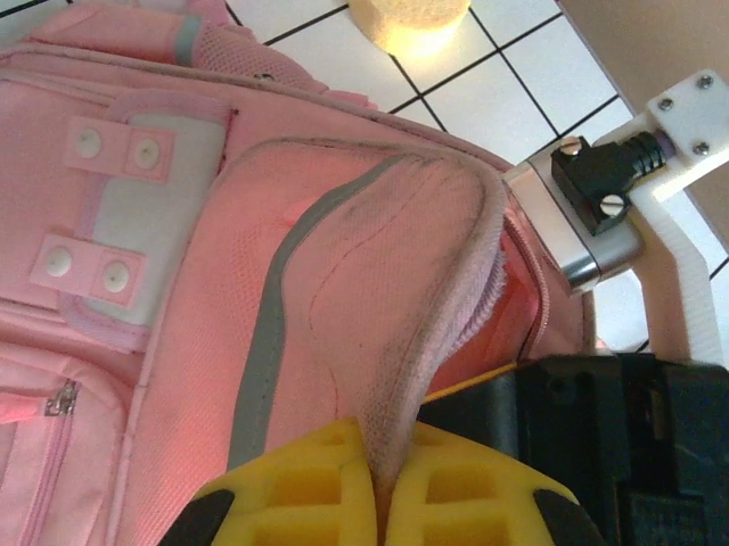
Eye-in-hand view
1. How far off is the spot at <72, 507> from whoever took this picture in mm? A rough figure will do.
213
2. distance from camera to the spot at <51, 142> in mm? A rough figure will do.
248
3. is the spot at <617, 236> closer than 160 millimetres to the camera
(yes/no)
yes
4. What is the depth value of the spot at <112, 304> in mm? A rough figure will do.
229
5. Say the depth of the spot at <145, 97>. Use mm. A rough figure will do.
248
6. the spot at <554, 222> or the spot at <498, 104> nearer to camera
spot at <554, 222>
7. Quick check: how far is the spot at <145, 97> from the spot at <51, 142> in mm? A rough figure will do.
58
